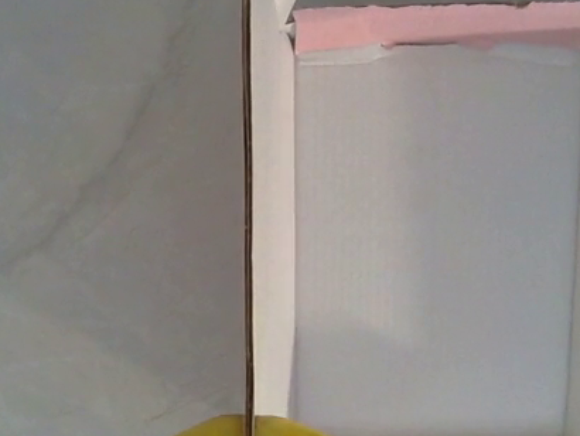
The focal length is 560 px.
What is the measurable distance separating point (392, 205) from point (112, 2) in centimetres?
16.4

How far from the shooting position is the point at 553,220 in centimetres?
26.4

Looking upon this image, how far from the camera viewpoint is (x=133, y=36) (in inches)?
10.33

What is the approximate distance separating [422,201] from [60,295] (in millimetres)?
184

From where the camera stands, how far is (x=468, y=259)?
26.6 cm

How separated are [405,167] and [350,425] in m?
0.127

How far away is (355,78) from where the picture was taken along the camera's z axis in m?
0.260

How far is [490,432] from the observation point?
27.1 centimetres

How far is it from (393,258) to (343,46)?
3.93 inches

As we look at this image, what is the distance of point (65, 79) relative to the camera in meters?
0.264

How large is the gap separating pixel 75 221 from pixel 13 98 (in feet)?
0.223

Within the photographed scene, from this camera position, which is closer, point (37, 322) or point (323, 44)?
point (323, 44)

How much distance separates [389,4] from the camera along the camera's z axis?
0.258m

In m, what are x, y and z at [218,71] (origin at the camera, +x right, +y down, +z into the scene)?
(-0.034, -0.069, 0.263)

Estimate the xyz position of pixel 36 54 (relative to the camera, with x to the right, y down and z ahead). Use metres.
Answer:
(-0.124, -0.080, 0.264)

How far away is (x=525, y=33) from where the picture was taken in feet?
0.814

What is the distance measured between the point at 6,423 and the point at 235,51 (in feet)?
0.736

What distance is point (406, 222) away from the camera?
26.5cm

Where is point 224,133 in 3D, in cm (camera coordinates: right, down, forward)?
(-3.2, -4.0, 26.5)
